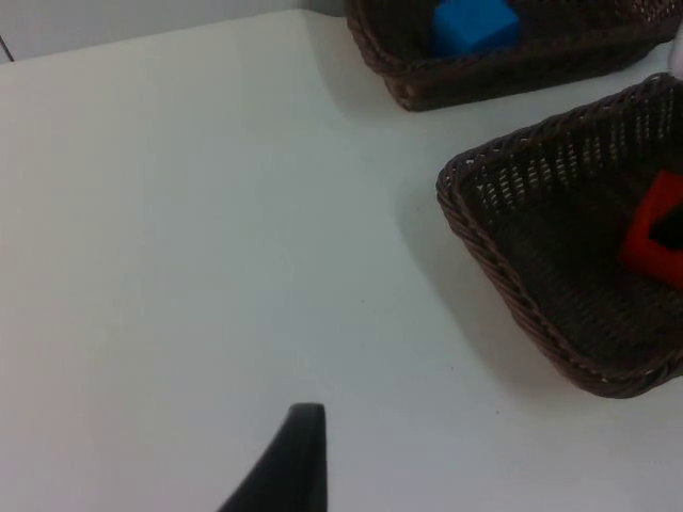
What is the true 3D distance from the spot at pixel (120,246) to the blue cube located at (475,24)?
328 mm.
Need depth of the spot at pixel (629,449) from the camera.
411 mm.
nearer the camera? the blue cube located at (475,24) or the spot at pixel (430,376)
The spot at pixel (430,376).
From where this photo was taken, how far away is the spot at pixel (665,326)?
440 mm.
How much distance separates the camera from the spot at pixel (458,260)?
486 mm.
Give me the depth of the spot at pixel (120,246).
497 mm.
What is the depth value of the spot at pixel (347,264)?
486 mm.
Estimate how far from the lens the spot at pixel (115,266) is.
488 mm.
